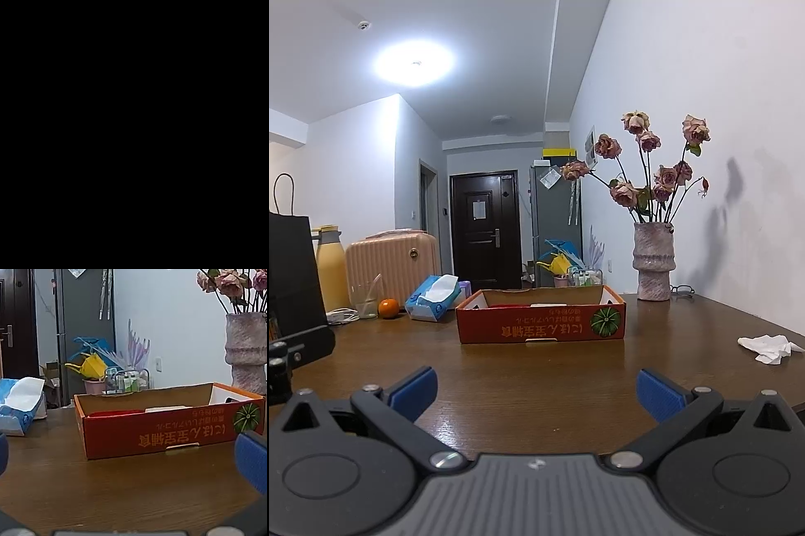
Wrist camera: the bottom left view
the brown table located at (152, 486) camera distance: 462 millimeters
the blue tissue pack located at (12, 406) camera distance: 700 millimeters
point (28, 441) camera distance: 675 millimeters
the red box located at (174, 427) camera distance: 584 millimeters
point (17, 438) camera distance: 697 millimeters
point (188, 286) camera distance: 1800 millimeters
